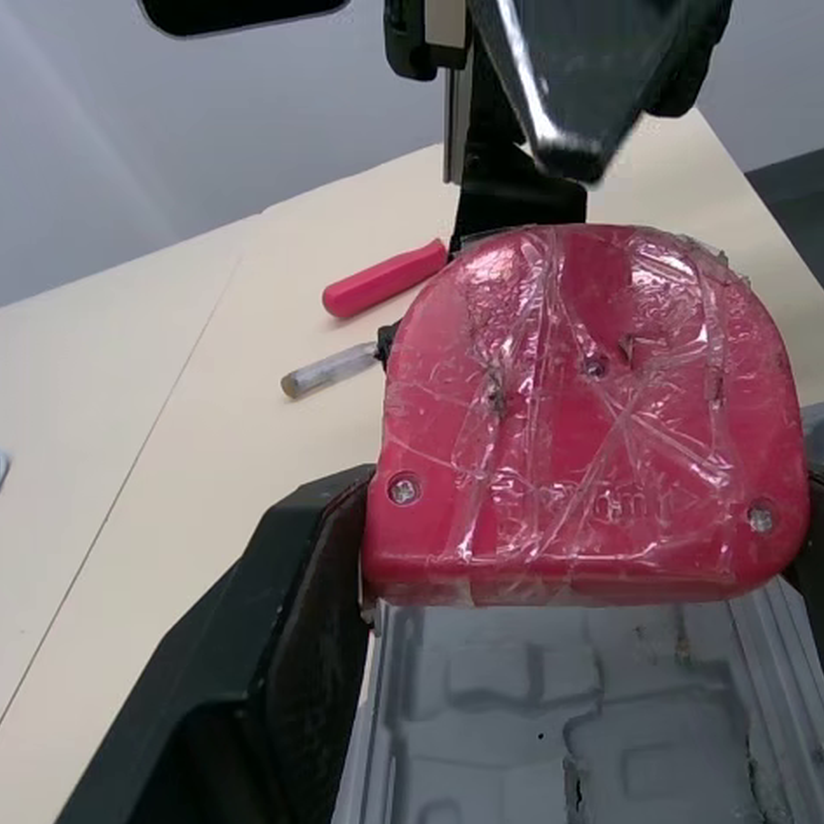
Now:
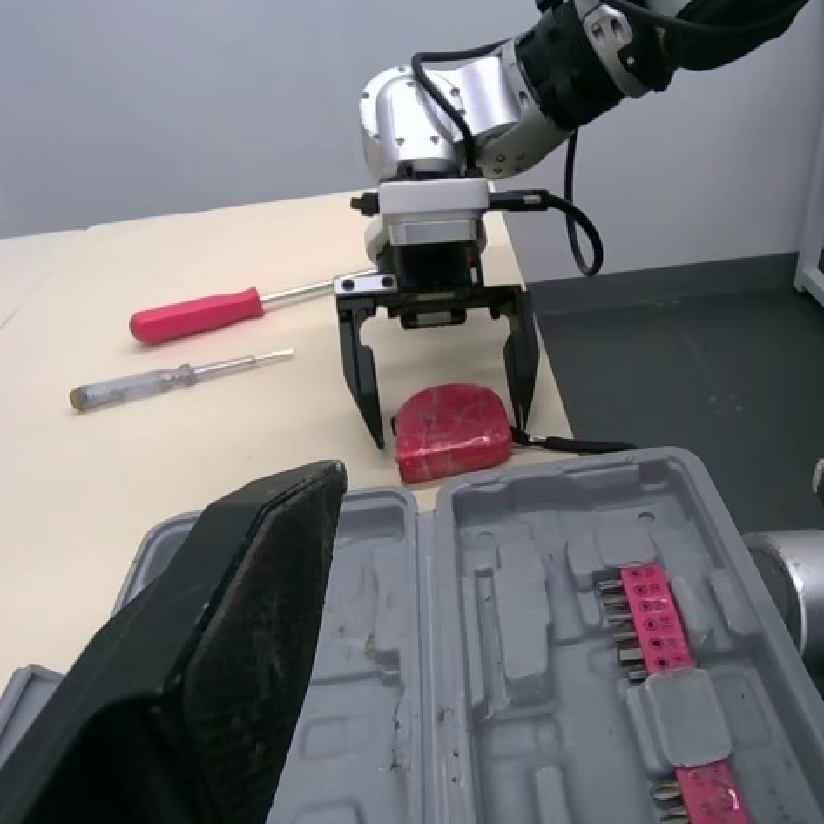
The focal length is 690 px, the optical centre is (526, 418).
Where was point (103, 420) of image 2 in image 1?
[317, 403]
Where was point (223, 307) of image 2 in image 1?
[411, 265]
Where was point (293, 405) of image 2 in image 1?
hidden
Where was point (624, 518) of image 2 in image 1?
out of view
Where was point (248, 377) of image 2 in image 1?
hidden
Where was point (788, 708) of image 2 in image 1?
out of view
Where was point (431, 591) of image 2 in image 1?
hidden
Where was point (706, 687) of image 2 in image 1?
out of view
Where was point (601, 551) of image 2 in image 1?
out of view
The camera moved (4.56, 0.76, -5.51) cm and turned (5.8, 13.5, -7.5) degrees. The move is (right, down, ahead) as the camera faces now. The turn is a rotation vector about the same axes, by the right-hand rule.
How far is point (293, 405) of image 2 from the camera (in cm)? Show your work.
Match in image 1: hidden, so can't triangulate
Estimated depth ≈ 39.6 cm
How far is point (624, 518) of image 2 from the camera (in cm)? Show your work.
Match in image 1: out of view, so can't triangulate
Estimated depth ≈ 29.3 cm
